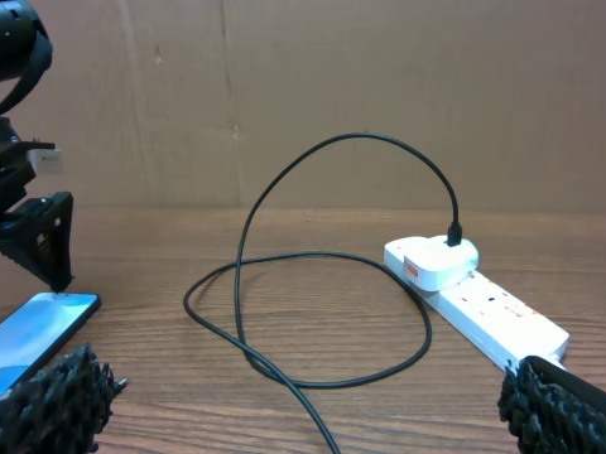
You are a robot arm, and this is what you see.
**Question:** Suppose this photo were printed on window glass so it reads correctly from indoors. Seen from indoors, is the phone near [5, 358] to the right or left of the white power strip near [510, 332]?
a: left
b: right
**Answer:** a

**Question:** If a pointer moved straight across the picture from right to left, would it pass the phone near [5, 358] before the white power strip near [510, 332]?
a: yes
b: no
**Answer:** b

